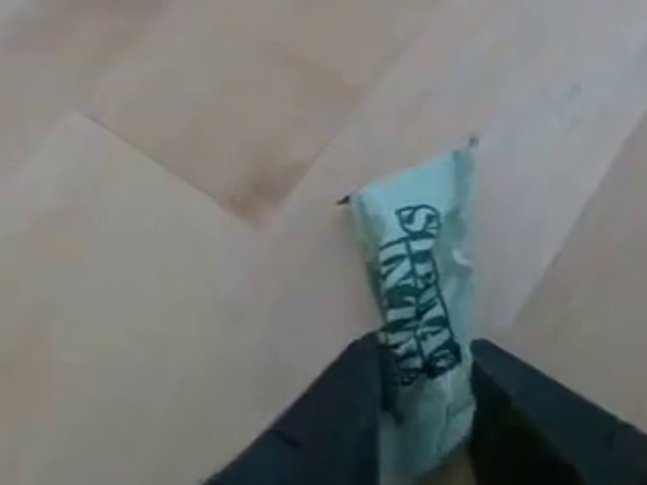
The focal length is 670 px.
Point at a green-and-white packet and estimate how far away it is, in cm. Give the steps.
Pixel: (414, 289)
Endpoints: (408, 168), (408, 483)
Size in pixels = 483 - 168 = 315 px
True size ≈ 4.9 cm
Depth = focal length × true size / size in pixels = 670 × 4.9 / 315 = 10.4 cm
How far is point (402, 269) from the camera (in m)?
0.102
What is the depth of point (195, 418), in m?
0.106
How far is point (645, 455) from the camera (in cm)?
6.7
